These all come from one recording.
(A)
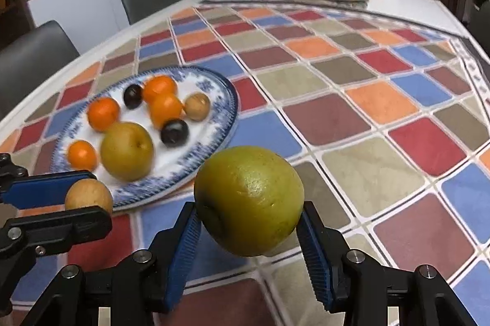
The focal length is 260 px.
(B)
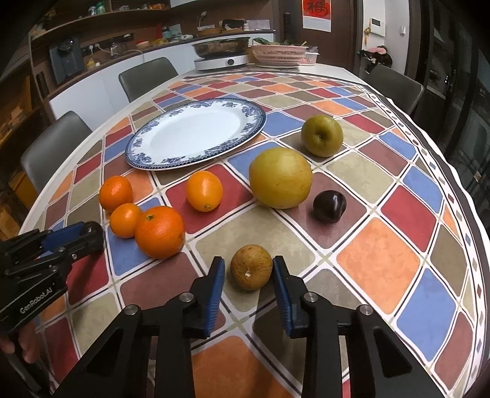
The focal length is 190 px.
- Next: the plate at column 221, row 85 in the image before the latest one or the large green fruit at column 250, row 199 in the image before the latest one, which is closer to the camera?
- It looks like the large green fruit is nearer.
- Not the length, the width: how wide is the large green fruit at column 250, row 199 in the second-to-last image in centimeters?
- Somewhere near 4.4 centimeters.
